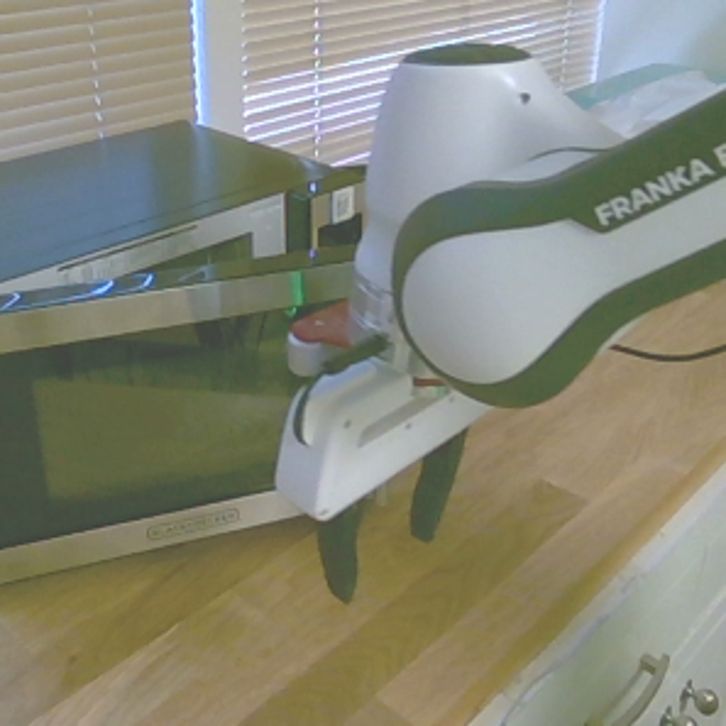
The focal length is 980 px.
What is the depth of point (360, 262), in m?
0.552
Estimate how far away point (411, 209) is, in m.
0.507
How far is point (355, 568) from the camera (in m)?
0.611
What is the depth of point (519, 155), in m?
0.489
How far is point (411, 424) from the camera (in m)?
0.579
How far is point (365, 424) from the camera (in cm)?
54.5
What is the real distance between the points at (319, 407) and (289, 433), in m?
0.027
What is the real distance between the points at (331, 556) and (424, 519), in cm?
9.5
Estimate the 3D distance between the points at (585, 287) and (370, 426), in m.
0.203
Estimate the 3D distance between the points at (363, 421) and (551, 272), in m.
0.187
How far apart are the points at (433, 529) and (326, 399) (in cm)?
20.0
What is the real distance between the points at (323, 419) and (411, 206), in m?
0.122
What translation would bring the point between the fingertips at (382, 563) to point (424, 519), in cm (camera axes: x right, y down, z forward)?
3.1, -2.5, 1.8
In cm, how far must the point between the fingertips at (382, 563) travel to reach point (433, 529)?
4.4
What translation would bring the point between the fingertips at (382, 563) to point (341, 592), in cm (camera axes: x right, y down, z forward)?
-3.0, 0.8, -3.8
